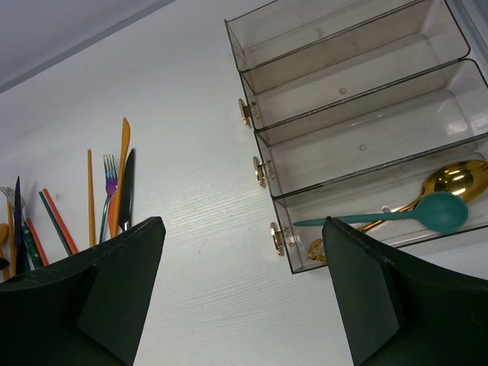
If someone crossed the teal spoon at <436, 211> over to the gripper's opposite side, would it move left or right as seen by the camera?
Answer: left
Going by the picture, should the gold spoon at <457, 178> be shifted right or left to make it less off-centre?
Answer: left
